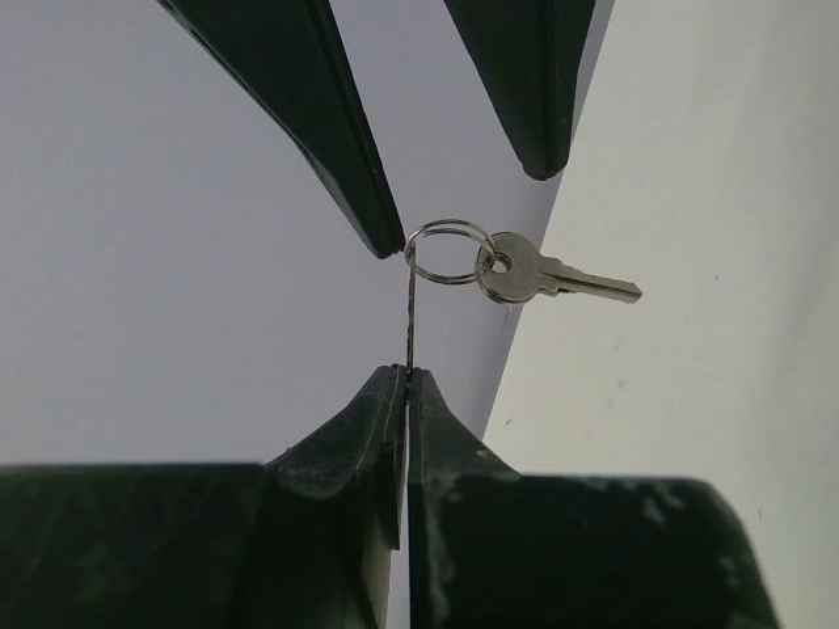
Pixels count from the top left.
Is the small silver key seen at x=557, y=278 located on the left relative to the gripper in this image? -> no
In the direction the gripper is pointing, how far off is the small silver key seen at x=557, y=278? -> 0.008 m forward.
